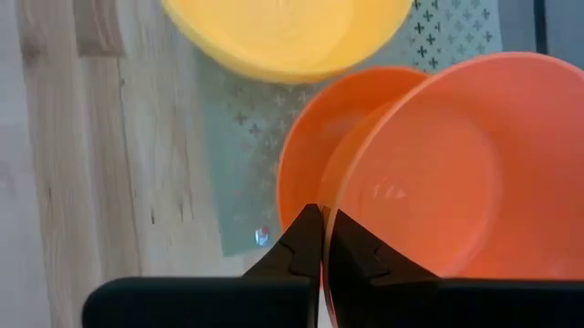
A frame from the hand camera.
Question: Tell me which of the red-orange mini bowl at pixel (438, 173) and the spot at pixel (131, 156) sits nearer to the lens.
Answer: the red-orange mini bowl at pixel (438, 173)

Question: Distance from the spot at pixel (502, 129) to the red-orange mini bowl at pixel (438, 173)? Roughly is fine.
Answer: 3 cm

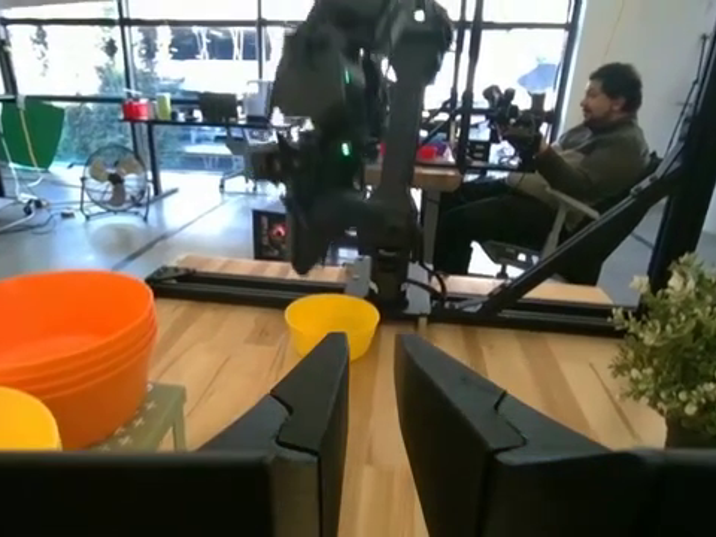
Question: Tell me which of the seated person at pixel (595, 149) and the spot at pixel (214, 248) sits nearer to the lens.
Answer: the seated person at pixel (595, 149)

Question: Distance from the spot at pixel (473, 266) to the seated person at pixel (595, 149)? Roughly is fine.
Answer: 70 cm

